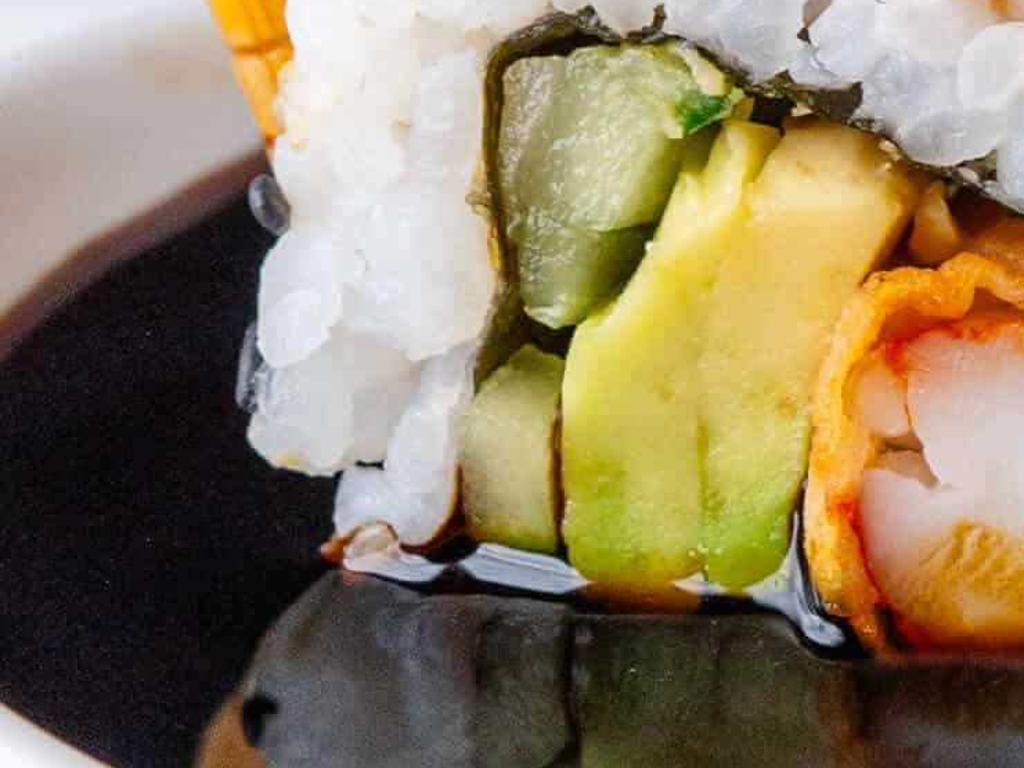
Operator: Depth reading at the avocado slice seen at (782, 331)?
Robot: 19.6 cm
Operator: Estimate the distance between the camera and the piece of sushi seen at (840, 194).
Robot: 19.3 cm
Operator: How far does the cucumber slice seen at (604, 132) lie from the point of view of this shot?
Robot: 19.6 cm
